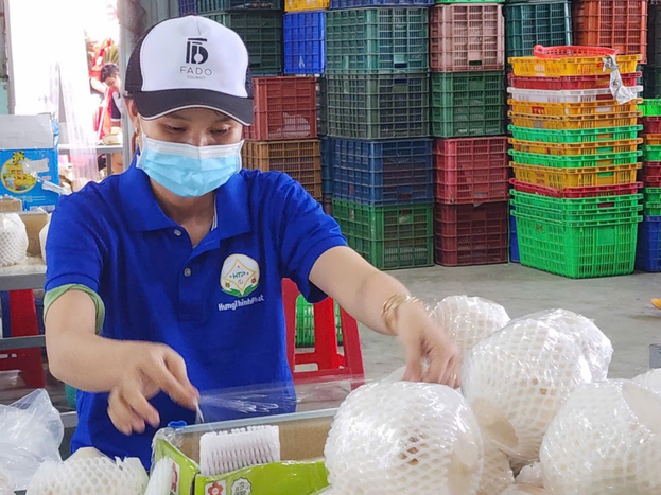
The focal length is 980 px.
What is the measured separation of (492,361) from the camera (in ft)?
3.76

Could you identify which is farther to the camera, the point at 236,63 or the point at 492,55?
the point at 492,55

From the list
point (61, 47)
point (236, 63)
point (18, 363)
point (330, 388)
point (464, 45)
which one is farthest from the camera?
point (61, 47)

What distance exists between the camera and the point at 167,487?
1.15m

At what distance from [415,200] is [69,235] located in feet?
18.9

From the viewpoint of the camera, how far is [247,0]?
771cm

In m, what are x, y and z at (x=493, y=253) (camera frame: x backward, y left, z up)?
(-7.58, -1.27, -0.05)

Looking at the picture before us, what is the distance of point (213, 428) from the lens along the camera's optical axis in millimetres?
1253

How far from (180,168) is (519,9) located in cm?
600

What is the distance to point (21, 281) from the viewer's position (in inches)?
145

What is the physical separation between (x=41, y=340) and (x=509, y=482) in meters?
3.59

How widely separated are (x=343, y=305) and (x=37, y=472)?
70 cm

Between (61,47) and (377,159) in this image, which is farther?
(61,47)

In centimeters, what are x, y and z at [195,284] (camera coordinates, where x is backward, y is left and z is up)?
(-186, 26, -7)

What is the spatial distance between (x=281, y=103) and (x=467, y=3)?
158 cm

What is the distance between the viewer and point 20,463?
5.19ft

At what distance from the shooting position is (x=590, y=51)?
6.75m

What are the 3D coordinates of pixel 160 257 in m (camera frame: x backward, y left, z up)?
(-1.86, 0.32, -0.02)

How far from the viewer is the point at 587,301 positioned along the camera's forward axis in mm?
6185

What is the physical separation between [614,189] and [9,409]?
5.40 m

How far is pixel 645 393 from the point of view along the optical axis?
1.04m

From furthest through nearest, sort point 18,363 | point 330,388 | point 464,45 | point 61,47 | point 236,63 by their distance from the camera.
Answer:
point 61,47, point 464,45, point 18,363, point 236,63, point 330,388

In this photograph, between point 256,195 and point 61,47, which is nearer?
point 256,195
